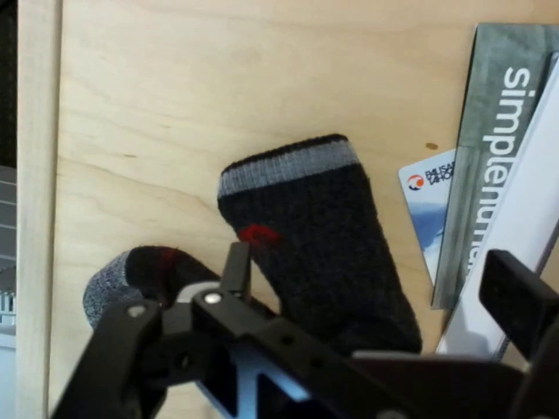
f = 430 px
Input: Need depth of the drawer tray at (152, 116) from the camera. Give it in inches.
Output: 8.6 inches
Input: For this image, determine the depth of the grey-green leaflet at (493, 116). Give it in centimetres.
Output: 21.4 centimetres
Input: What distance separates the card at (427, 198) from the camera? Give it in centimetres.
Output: 23.2 centimetres
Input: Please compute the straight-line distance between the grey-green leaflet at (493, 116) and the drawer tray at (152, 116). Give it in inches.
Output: 6.8 inches
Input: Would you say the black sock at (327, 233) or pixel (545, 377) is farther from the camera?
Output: the black sock at (327, 233)
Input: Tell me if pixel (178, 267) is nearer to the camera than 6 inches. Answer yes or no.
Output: no
